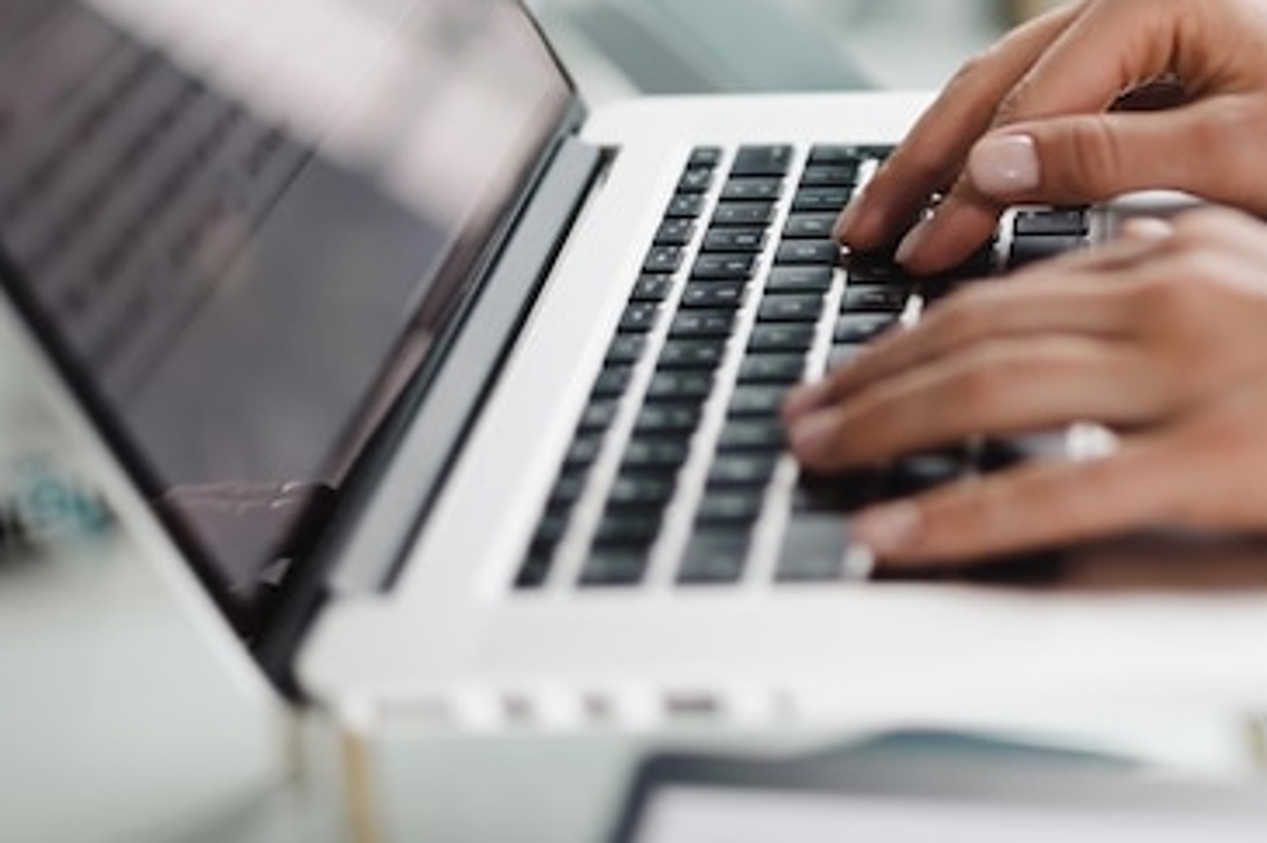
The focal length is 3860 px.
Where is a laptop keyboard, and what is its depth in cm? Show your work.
Position in the image: (734, 376)
Edge pixels: (595, 584), (886, 154)
Size in pixels = sqrt((886 - 595)^2 + (584 - 154)^2) = 519 px
Real size: about 10.9 cm
Depth = focal length * real size / size in pixels = 3860 * 10.9 / 519 = 81.1 cm
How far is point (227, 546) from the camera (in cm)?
71.5
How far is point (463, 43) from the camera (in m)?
0.953
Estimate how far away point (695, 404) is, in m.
0.794
